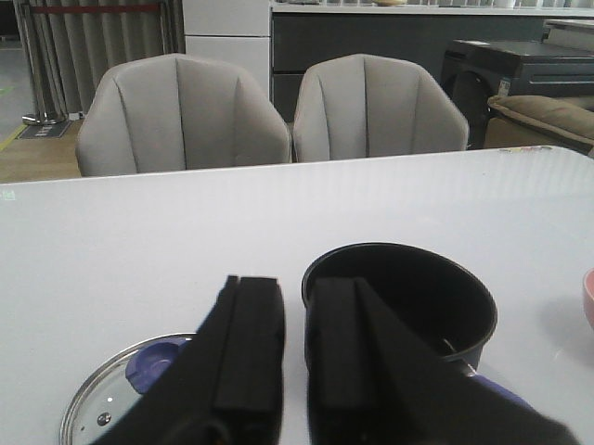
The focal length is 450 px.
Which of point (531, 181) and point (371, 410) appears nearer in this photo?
point (371, 410)

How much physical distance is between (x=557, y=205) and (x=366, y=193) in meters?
0.33

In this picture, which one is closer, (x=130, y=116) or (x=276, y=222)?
(x=276, y=222)

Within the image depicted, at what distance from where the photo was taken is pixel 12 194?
78.2 centimetres

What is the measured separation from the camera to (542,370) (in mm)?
448

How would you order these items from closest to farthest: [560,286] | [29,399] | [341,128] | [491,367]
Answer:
[29,399] → [491,367] → [560,286] → [341,128]

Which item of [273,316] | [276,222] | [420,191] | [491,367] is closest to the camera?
[273,316]

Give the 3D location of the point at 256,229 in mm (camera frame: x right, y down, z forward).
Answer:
(-63, 42, 696)

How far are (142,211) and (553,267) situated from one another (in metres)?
0.61

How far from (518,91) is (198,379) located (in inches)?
84.63

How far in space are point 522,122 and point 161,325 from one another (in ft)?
5.54

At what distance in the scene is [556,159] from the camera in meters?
1.01

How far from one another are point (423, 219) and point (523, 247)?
0.15 metres

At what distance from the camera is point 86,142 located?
0.99 m

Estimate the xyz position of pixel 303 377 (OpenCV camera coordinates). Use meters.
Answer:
(0.006, 0.167, 0.433)

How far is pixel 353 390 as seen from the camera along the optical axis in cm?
7.8

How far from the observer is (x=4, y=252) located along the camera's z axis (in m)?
0.62

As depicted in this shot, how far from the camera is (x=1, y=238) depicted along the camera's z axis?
25.74 inches

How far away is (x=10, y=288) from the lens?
0.55 m

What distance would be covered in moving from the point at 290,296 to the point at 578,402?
11.92 inches

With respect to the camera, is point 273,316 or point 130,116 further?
point 130,116

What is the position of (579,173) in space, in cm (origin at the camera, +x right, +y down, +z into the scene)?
(57.5, -5.8, 93.7)

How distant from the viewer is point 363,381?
8.0 centimetres
